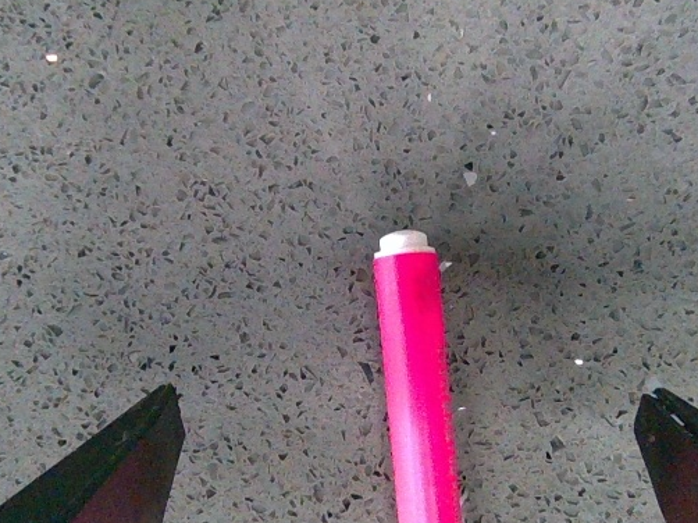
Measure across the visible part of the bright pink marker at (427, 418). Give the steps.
True size ≈ 1.5 cm
Edges: (388, 422), (451, 416)
Size in the image = √((451 − 388)² + (422 − 416)²) = 63 px
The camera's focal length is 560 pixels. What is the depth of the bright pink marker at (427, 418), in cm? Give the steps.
Depth = focal length × true size / size in the image = 560 × 1.5 / 63 = 13.3 cm
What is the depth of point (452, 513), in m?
0.13
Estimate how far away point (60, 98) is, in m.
0.15
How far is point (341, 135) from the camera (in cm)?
14.6
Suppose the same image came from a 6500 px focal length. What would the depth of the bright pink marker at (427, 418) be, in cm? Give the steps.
Depth = focal length × true size / size in the image = 6500 × 1.5 / 63 = 154.8 cm
